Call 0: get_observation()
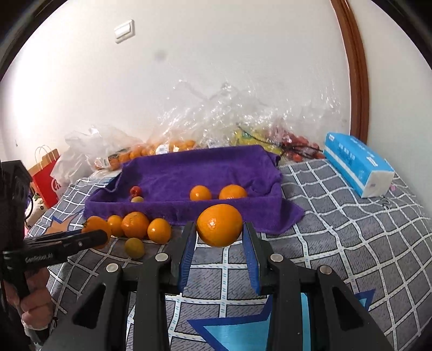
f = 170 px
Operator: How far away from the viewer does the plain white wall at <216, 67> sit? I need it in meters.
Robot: 0.416m.
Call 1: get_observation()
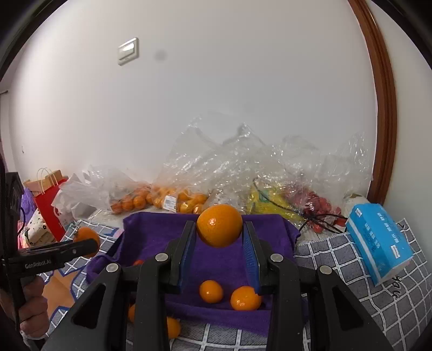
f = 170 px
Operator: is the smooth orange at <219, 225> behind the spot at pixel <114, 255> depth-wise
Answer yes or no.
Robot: No.
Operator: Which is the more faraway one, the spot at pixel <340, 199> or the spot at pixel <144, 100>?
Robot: The spot at pixel <144, 100>.
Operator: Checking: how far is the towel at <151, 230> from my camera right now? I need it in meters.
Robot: 0.352m.
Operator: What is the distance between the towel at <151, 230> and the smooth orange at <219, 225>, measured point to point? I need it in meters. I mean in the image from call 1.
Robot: 0.300m.
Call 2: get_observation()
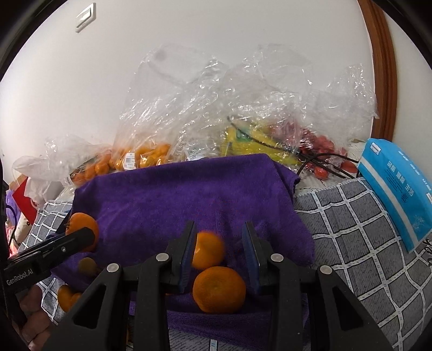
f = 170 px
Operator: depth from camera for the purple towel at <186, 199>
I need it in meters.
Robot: 0.229m.
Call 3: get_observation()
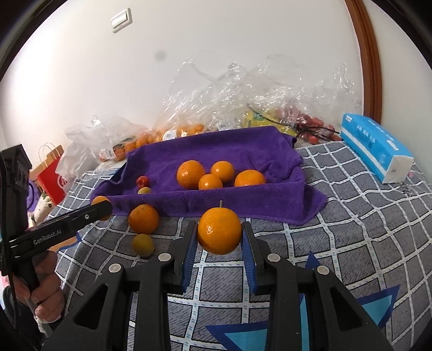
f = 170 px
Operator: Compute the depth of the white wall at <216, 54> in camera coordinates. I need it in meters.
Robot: 0.371m.
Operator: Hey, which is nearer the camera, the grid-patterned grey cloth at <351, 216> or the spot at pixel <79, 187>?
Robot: The grid-patterned grey cloth at <351, 216>.
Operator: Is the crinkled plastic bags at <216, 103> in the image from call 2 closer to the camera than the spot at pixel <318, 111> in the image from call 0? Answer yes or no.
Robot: Yes.
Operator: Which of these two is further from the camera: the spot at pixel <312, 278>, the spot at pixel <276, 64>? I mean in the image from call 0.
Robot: The spot at pixel <276, 64>.
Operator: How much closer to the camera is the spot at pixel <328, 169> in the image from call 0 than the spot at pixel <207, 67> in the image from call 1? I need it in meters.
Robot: 0.084m.
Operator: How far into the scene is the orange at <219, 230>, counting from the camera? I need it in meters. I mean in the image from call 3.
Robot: 0.100m.
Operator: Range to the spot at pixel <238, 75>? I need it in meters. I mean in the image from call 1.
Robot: 0.360m.
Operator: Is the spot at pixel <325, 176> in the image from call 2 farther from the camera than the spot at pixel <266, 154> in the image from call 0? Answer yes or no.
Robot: No.
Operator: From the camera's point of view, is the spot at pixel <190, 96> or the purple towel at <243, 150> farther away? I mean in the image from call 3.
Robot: The spot at pixel <190, 96>.
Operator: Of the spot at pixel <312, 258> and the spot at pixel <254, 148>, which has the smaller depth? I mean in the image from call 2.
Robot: The spot at pixel <312, 258>.
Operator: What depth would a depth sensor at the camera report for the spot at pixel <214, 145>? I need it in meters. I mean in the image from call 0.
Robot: 0.414m.
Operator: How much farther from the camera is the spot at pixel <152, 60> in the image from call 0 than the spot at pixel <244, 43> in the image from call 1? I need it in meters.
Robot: 0.093m.
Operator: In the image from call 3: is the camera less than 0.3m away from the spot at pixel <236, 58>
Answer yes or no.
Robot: No.
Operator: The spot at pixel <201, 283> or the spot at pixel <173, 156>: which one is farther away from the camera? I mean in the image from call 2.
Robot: The spot at pixel <173, 156>.
